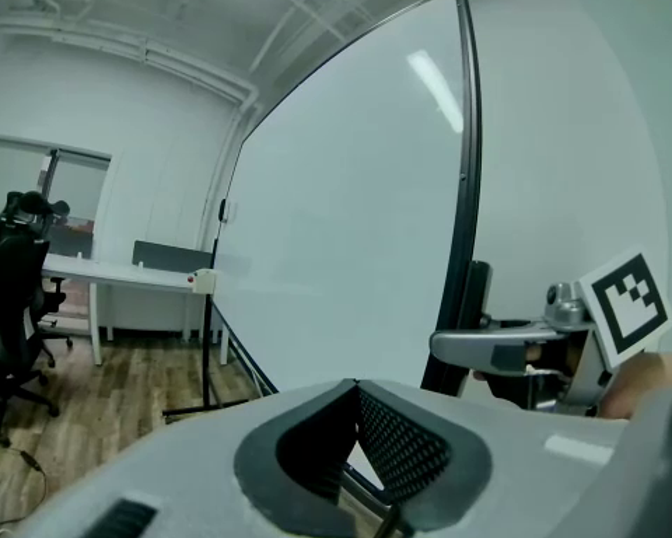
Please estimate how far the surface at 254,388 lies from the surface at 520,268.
That's roughly 1.97 m.
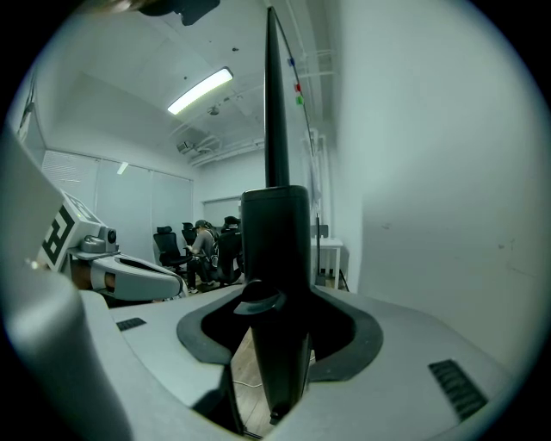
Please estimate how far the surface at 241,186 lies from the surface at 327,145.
That's roughly 2.30 m.
